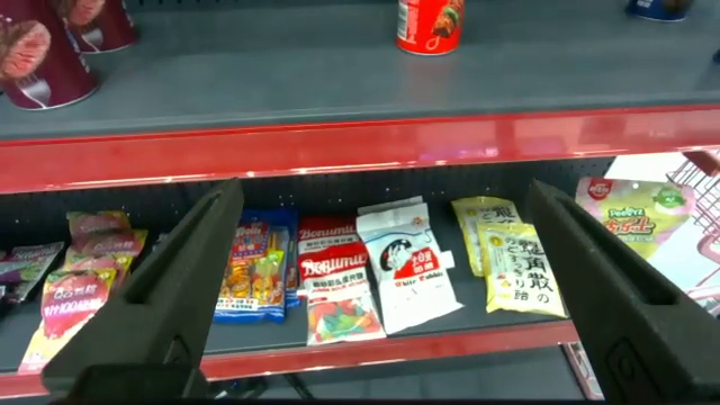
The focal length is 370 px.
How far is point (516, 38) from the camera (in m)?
0.416
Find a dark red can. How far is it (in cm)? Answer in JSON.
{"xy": [98, 21], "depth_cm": 37.7}
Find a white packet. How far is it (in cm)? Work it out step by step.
Position in the image: (419, 299)
Edges: (386, 211), (424, 321)
Size in the image = √((424 - 386)² + (321 - 211)²) = 116 px
Real size ≈ 21.2 cm
Depth = focal length · real size / size in the image = 370 · 21.2 / 116 = 67.6 cm
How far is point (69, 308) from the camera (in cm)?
61.1
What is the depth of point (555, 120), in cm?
30.5
